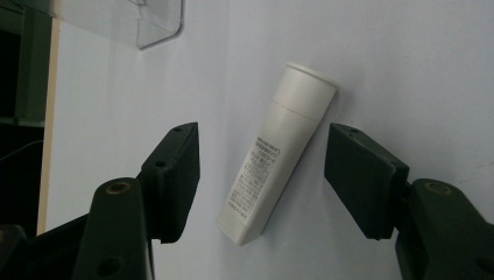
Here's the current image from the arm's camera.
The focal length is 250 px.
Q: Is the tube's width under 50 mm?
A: Yep.
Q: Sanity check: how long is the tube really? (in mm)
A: 90 mm.
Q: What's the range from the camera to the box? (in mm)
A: 175 mm.
